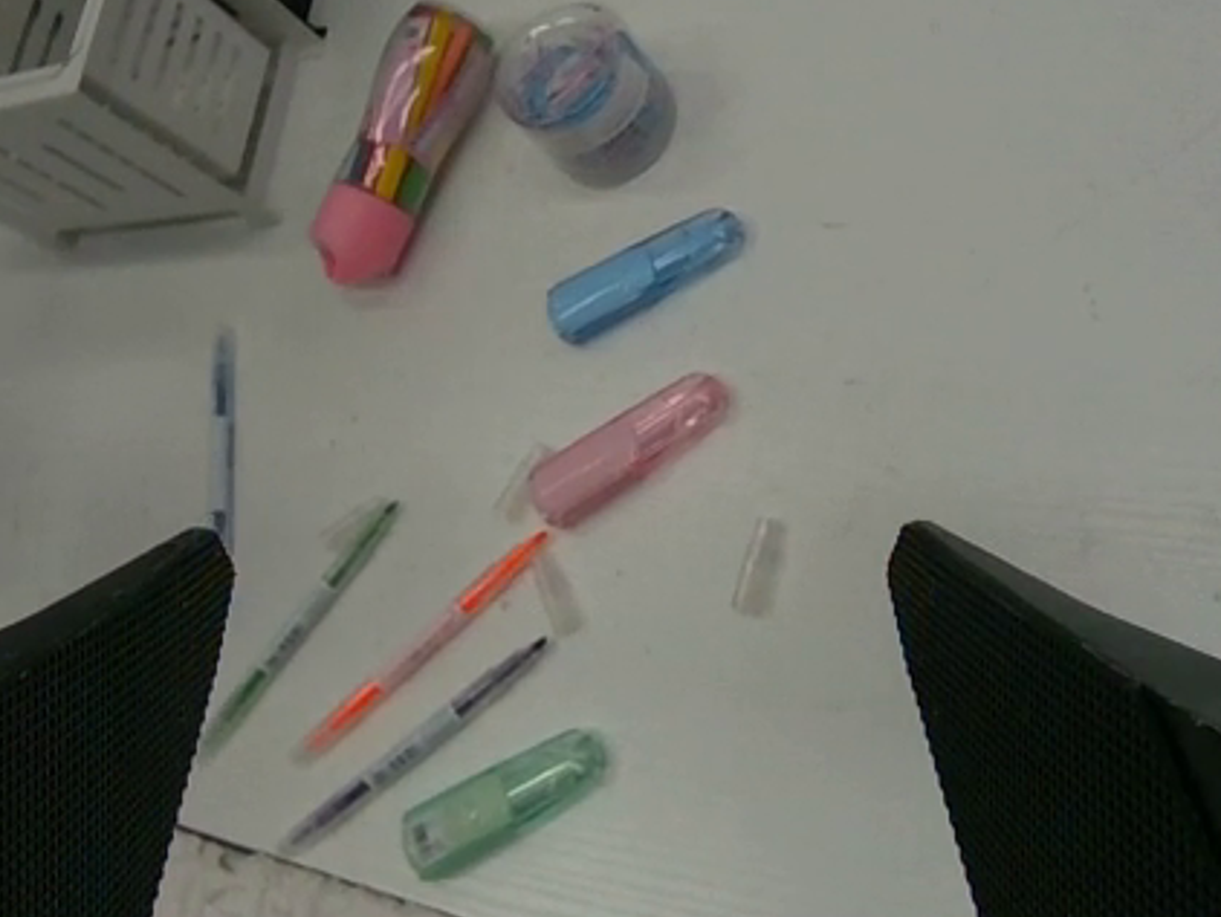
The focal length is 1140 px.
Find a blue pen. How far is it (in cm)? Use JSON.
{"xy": [652, 270], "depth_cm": 44.8}
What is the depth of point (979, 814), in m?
0.117
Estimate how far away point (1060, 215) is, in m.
0.390
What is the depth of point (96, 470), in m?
0.593
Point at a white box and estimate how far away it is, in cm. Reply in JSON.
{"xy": [73, 70], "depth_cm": 48.3}
